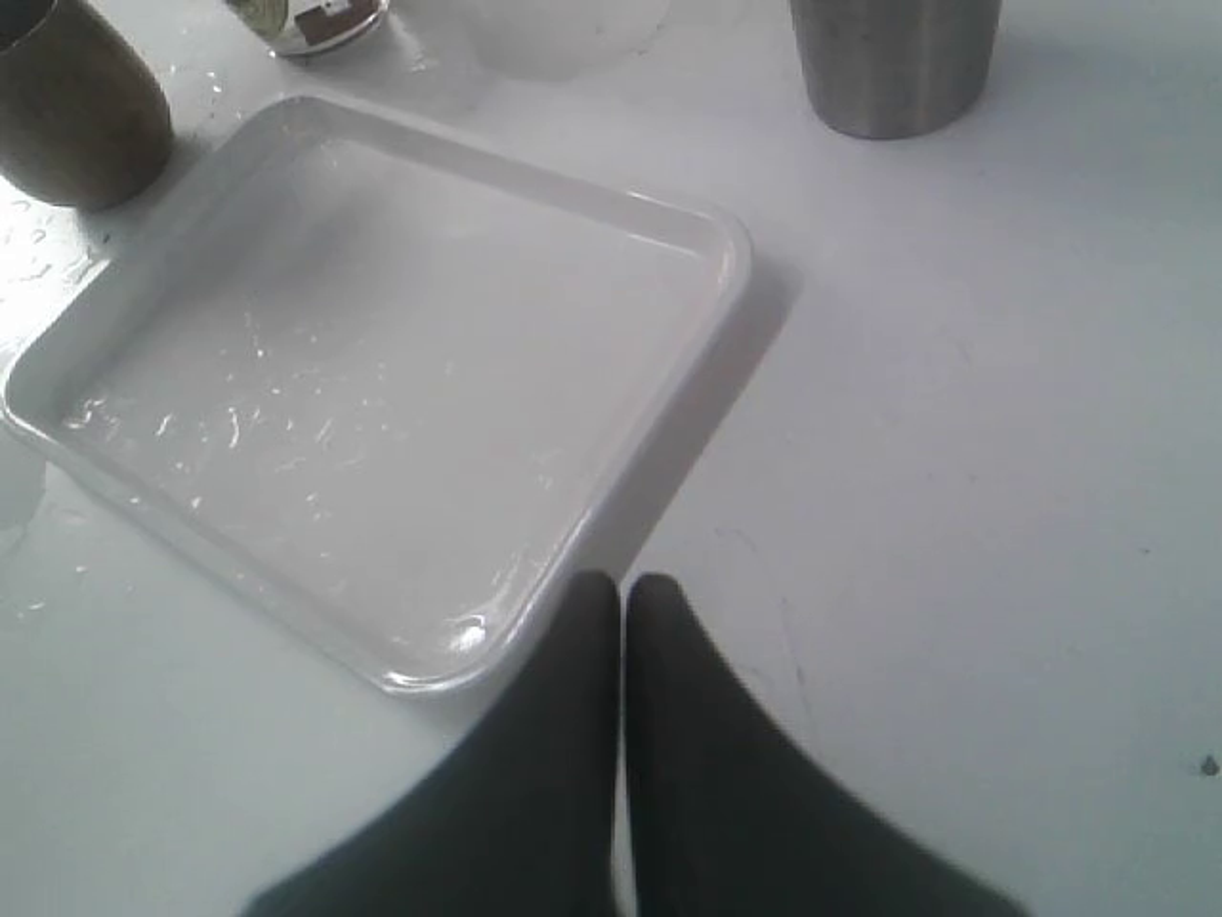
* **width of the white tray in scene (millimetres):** 179
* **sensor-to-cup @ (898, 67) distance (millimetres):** 297
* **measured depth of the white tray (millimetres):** 325
